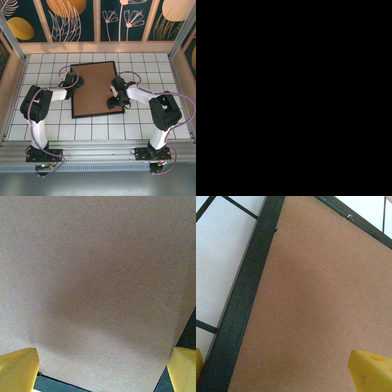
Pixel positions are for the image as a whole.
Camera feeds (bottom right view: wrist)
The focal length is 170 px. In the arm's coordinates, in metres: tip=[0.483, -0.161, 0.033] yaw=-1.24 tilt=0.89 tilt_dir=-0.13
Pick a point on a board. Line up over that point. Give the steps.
Board: pixel (320, 300)
Going straight down, the gripper lands at: (257, 356)
Offset right in the image ≈ 0.060 m
Offset up in the image ≈ 0.047 m
Image right, in the arm's axes = (cos(yaw), sin(yaw)) = (cos(-1.24), sin(-1.24)) = (0.325, -0.946)
Image up, in the arm's axes = (-sin(yaw), cos(yaw)) = (0.946, 0.325)
Move = offset right × image right + offset up × image up = 0.060 × (0.325, -0.946) + 0.047 × (0.946, 0.325) = (0.064, -0.041) m
Goal = tip + move = (0.483, -0.161) + (0.064, -0.041) = (0.547, -0.202) m
Distance to move = √(0.064² + (-0.041)²) = 0.076 m
Lined up already (within 0.02 m)? 0.076 ≥ 0.02, so no
